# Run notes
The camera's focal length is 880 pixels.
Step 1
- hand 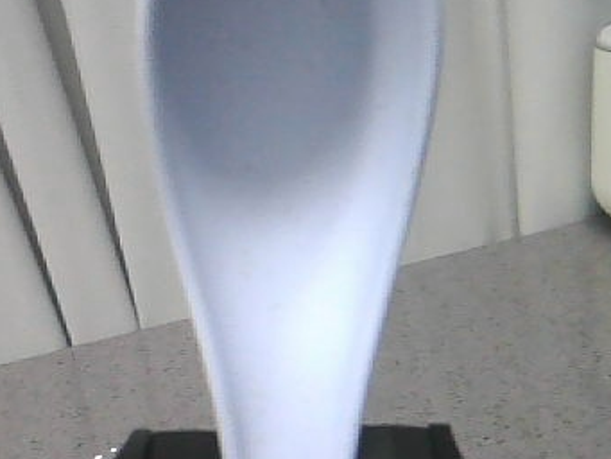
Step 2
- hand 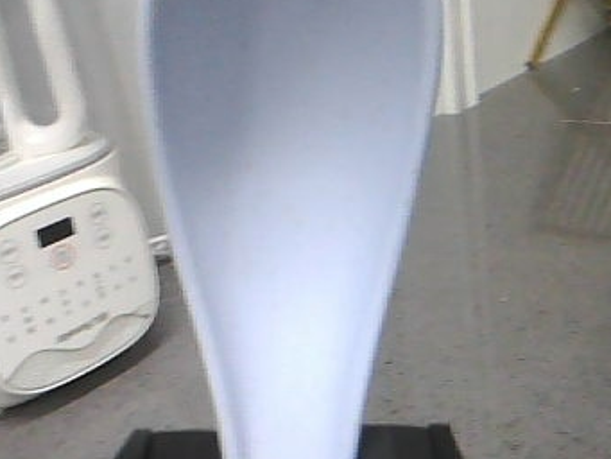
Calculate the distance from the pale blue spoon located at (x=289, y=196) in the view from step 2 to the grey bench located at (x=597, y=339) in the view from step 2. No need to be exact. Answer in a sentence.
That's roughly 0.57 m.
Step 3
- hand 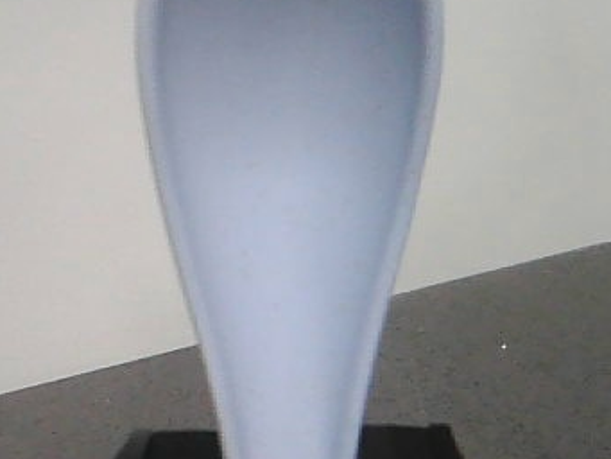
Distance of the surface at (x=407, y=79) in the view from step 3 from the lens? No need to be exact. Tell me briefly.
Depth: 0.11 m.
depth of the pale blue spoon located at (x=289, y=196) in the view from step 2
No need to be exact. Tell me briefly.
About 0.11 m from the camera.
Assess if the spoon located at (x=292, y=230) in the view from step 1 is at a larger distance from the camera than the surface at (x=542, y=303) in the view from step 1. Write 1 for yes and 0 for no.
0
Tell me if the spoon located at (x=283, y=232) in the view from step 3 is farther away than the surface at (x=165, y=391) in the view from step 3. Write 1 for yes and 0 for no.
0
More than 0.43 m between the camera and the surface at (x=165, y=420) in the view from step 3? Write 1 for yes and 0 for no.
1
